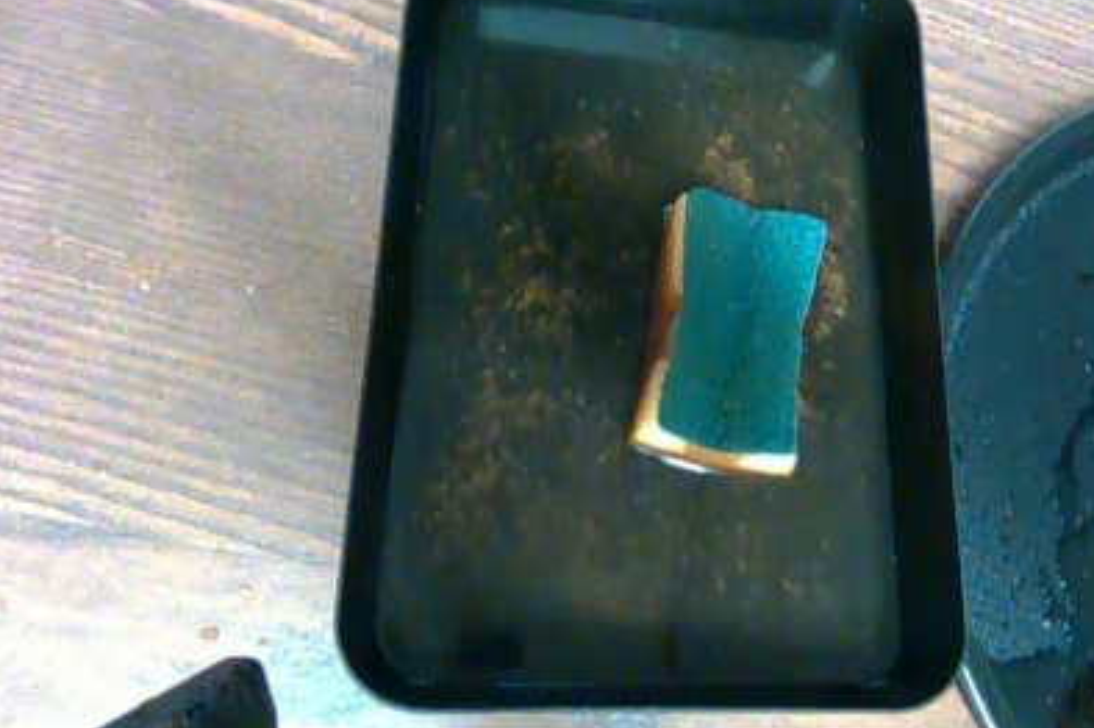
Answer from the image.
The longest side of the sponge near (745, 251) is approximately 91 mm.
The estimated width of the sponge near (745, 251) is 50 mm.
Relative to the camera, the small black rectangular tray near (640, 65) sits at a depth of 351 mm.
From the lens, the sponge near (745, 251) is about 306 mm away.
